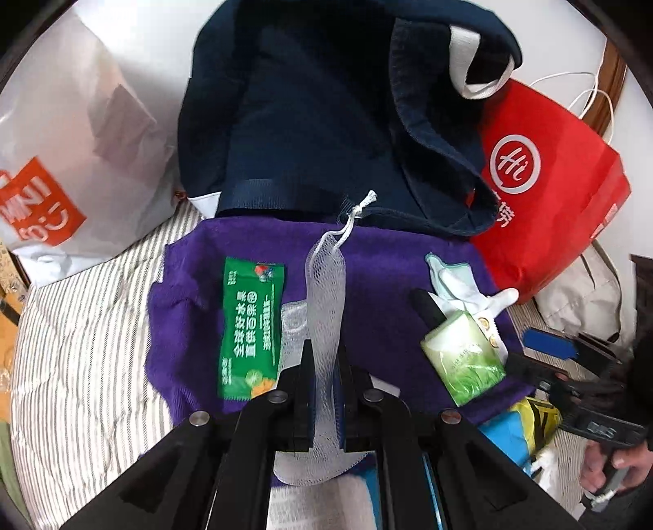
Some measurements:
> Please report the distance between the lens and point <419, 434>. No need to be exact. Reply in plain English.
Roughly 6 centimeters from the viewpoint.
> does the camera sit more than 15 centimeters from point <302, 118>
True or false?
True
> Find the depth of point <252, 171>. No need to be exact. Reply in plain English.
Its depth is about 23 centimeters.
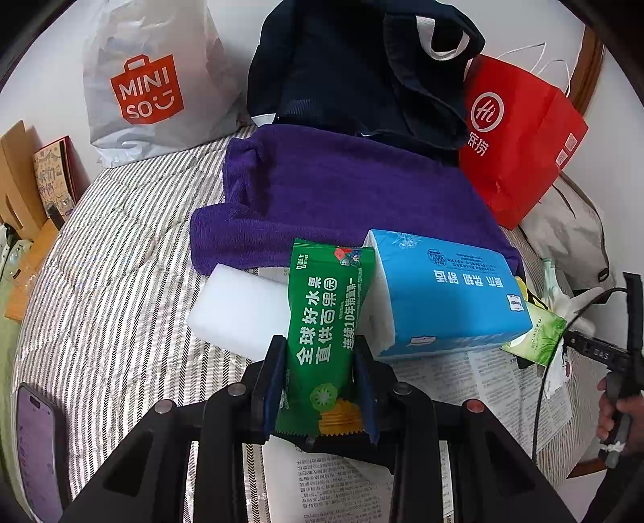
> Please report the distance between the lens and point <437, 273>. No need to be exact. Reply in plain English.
Roughly 16 centimeters from the viewpoint.
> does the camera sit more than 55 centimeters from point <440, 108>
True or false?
False
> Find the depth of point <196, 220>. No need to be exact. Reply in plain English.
Its depth is about 17 centimeters.
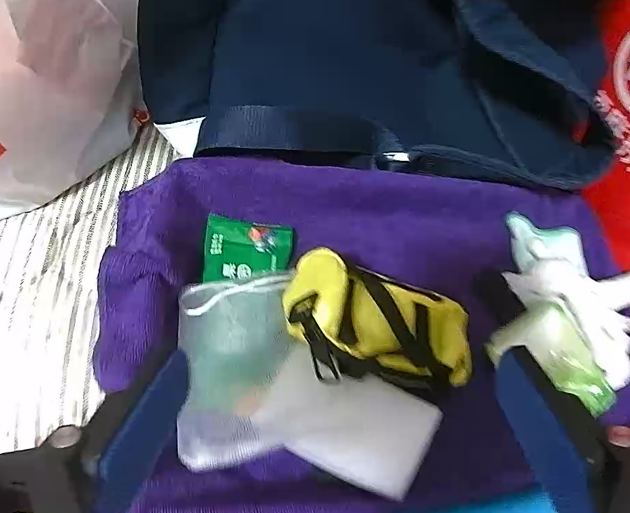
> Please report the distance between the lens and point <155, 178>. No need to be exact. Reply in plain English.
Roughly 28 centimeters from the viewpoint.
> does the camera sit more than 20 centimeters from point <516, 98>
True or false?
True
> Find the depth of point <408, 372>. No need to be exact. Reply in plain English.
Its depth is about 20 centimeters.
